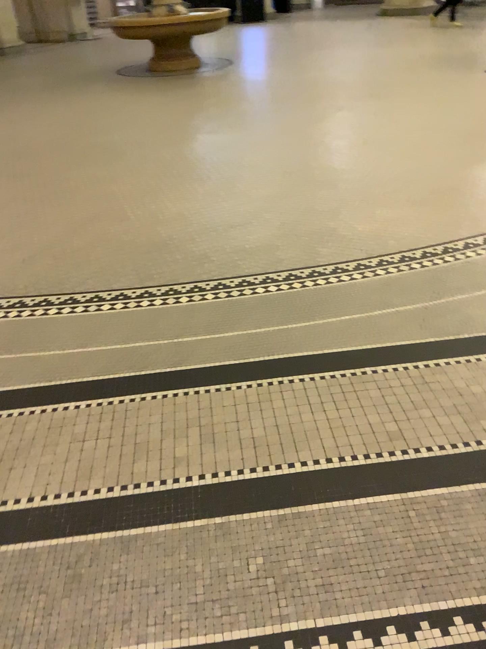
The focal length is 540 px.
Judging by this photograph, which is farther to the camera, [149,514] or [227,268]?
[227,268]

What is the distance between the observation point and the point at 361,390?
77.1 inches

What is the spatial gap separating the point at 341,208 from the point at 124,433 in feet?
7.14

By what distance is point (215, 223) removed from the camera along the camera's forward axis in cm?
334

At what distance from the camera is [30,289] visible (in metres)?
2.79

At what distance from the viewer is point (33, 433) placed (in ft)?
6.12

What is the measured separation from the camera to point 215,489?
5.30 ft

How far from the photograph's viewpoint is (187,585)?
4.47 ft

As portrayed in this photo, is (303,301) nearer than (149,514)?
No

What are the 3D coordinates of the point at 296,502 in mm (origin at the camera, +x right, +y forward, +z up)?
(158, 1563, -537)

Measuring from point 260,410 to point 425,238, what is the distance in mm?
1636

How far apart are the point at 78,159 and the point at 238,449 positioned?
373 centimetres

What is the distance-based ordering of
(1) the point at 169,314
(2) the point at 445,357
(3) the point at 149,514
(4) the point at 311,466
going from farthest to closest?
(1) the point at 169,314, (2) the point at 445,357, (4) the point at 311,466, (3) the point at 149,514

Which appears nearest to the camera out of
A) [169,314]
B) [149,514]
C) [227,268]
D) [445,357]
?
[149,514]

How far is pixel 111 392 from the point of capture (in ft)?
6.63

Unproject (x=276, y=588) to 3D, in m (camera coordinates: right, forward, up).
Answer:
(0.08, 1.34, -0.67)

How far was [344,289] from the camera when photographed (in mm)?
2584

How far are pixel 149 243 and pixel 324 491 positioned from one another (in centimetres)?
199

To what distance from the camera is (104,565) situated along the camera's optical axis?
56.3 inches

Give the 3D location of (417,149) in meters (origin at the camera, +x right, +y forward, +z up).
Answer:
(1.43, 4.36, 1.36)

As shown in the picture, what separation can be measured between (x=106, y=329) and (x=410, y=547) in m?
1.55

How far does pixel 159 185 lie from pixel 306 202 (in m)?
1.17

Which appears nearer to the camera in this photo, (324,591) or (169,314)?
(324,591)
